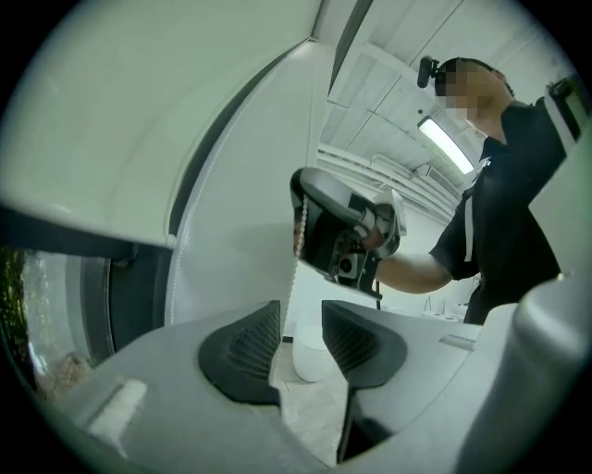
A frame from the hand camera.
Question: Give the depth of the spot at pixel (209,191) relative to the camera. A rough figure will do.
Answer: 9 inches.

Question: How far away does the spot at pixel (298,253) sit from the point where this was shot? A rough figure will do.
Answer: 7 inches.

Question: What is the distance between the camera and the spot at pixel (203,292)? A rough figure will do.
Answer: 8 inches.

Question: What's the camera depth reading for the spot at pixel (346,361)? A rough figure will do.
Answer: 3 inches.

